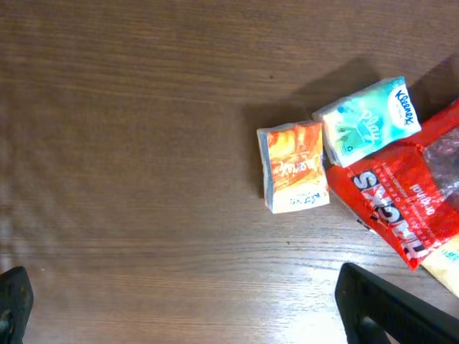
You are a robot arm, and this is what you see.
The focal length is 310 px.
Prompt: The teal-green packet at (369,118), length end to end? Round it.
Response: approx. 3 inches

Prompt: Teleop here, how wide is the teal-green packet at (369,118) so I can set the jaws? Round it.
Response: approx. 2 inches

